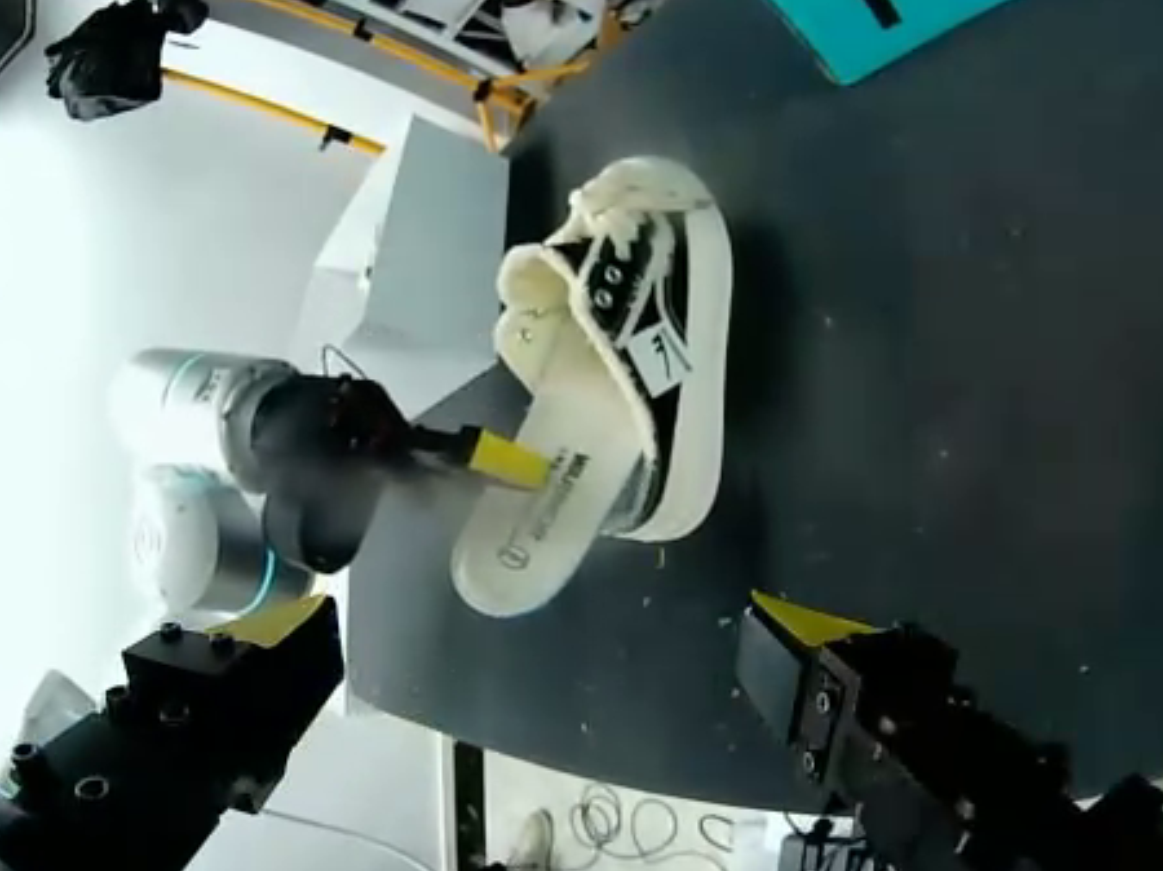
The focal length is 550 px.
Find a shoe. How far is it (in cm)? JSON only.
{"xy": [525, 861], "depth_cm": 126.6}
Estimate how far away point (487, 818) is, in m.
1.460
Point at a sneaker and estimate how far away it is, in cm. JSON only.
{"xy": [639, 272], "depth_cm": 29.2}
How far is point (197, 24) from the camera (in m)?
1.284
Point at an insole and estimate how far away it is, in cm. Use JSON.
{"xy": [525, 538], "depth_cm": 27.2}
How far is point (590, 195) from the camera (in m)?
0.306
